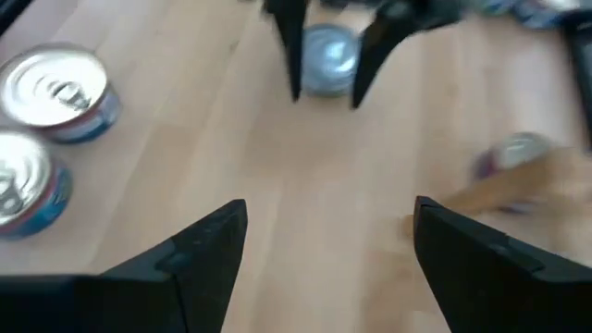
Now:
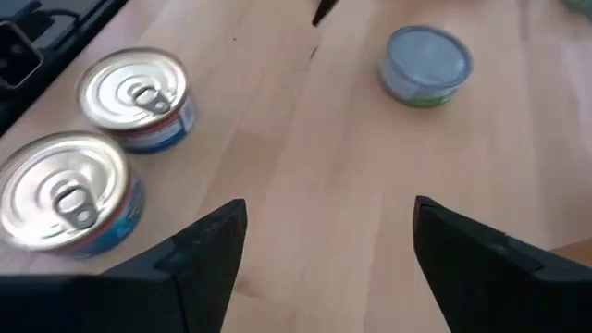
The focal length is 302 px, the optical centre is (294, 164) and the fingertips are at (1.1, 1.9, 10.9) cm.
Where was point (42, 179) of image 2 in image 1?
out of view
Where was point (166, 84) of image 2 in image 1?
[85, 81]
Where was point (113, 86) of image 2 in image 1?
[32, 82]
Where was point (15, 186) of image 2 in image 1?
out of view
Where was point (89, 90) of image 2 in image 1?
[7, 85]
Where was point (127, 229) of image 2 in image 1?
[55, 214]
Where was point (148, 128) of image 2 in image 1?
[69, 122]
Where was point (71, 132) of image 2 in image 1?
out of view
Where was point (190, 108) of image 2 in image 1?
[111, 102]
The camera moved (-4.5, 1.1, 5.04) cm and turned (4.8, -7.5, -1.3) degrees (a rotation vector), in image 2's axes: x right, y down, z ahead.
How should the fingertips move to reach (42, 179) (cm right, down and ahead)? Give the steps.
In image 1: out of view, so can't triangulate
Estimated depth ≈ 19.8 cm
Right of the camera ≈ -16.8 cm
Down from the camera ≈ 1.0 cm
Offset = (right, down, depth) - fingertips = (-16.8, 1.0, 19.8) - (1.1, 1.9, 10.9) = (-17.9, -0.9, 8.9) cm
Is that point where the fingertips would close? no
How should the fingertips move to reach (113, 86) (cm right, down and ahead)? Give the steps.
In image 1: (32, 82)
Lens distortion: small
With the camera's turn undone = (32, 82) rotated by (-4.8, 7.5, 1.3) degrees = (100, 110)
Disparity in y = 110 - 86 = 24 px
Pixels from centre = 110 - 164 = -54 px
Depth = (focal length * move down - pixels from centre * move ahead) / disparity = (302 * 1.1 - (-54) * 5.04) / 24 = (332.2 - (-272.16)) / 24 = 604.36 / 24 = 25.2 cm
Right of the camera ≈ -15.3 cm
Down from the camera ≈ -6.6 cm
Offset = (right, down, depth) - fingertips = (-15.3, -6.6, 25.2) - (1.1, 1.9, 10.9) = (-16.4, -8.5, 14.3) cm
Is that point where the fingertips would close? no
